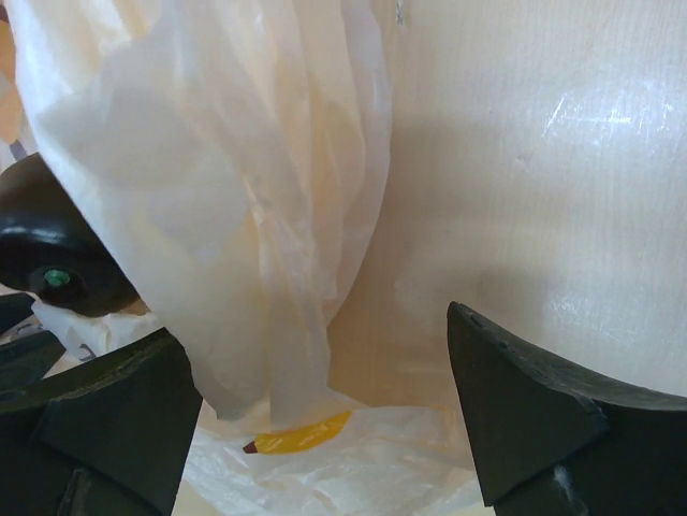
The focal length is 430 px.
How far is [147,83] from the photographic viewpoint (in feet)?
0.283

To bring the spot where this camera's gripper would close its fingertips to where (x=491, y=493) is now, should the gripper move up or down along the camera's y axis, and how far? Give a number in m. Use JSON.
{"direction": "down", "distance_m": 0.041}

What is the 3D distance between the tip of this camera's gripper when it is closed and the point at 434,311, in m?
0.046

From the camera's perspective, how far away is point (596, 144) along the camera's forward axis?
0.459 feet

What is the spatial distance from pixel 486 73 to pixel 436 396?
126 millimetres

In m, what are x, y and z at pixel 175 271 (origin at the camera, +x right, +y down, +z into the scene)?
(-0.040, 0.002, 0.101)

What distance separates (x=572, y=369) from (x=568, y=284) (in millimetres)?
73

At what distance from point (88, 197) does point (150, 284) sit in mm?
23

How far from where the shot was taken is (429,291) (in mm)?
169

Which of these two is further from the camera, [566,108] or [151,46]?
[566,108]

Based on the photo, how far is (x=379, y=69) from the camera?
0.150 meters

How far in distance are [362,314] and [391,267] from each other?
0.025m

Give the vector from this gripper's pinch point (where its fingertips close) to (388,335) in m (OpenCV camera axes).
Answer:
(0.023, 0.012, 0.030)

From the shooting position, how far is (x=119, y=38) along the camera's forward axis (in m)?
0.086

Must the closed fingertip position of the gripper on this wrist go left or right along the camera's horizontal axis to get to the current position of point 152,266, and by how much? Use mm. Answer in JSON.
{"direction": "left", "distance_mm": 40}

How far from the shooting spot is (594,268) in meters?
0.148

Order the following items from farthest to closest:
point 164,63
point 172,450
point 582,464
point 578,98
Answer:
point 578,98 → point 172,450 → point 164,63 → point 582,464

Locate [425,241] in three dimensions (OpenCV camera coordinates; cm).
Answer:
(3.1, -0.8, 16.5)

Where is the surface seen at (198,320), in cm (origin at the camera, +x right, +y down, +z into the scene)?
(-3.7, 1.5, 10.6)

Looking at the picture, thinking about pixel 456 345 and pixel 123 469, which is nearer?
pixel 123 469

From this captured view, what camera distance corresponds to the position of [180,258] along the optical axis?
0.329 ft

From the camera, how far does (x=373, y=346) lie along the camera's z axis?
0.183 metres

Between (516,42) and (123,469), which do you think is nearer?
(123,469)

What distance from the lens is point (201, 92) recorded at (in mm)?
89

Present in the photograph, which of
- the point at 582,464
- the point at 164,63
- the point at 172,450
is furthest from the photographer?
the point at 172,450

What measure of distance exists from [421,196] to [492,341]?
2.78 inches

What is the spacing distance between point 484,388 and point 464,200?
2.84 inches
